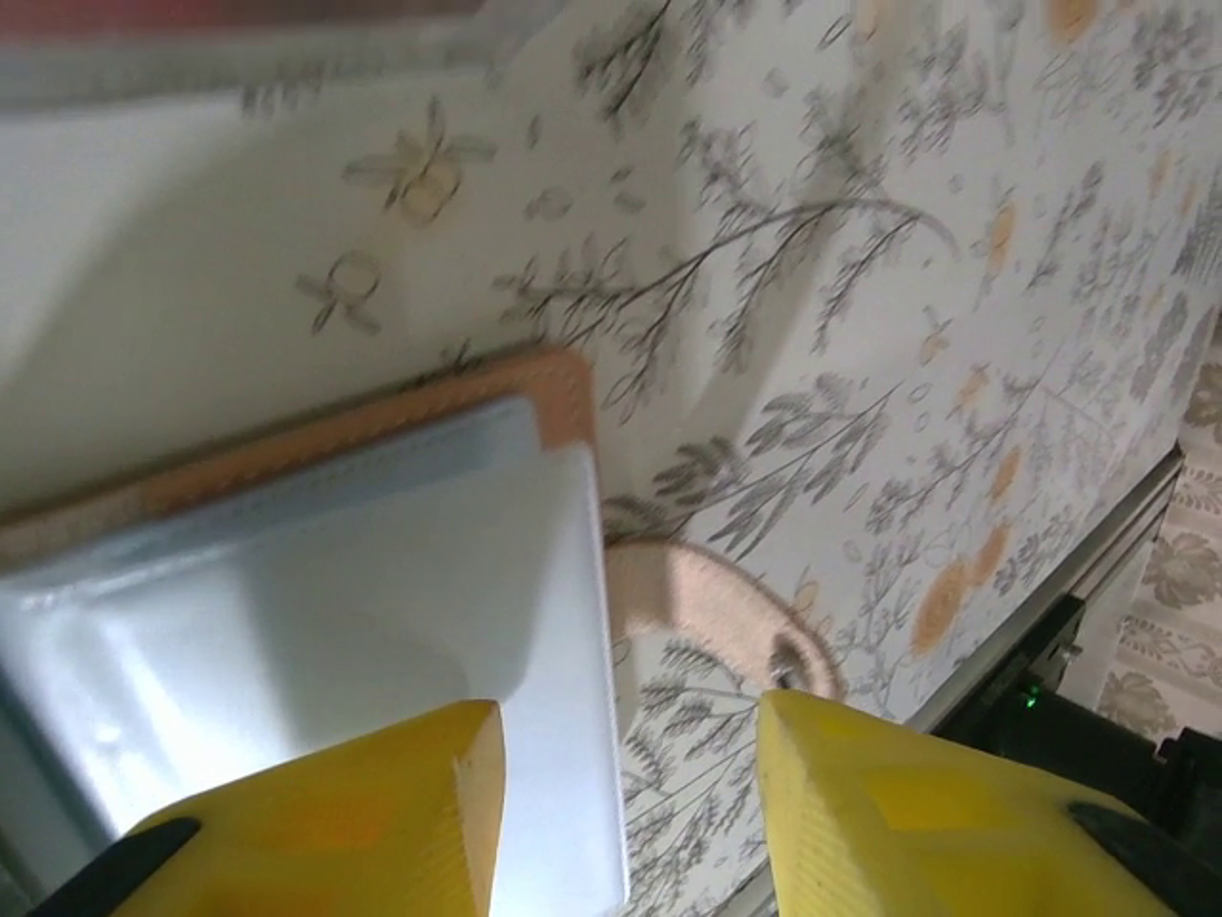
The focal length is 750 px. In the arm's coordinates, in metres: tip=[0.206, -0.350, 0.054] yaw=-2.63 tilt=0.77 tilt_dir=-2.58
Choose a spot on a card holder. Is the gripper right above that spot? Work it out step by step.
Card holder: pixel (344, 574)
Spot straight below the gripper: (514, 645)
Error right in the image ≈ -0.022 m
Error up in the image ≈ 0.022 m
Image right, in the arm's axes = (cos(yaw), sin(yaw)) = (cos(-2.63), sin(-2.63)) = (-0.872, -0.490)
Image up, in the arm's axes = (-sin(yaw), cos(yaw)) = (0.490, -0.872)
Move = error right × image right + error up × image up = -0.022 × (-0.872, -0.490) + 0.022 × (0.490, -0.872) = (0.030, -0.008) m
Target = tip + move = (0.206, -0.350) + (0.030, -0.008) = (0.236, -0.358) m
Distance to move = √(0.030² + (-0.008)²) = 0.031 m
Lined up (within 0.02 m)? 0.031 ≥ 0.02, so no
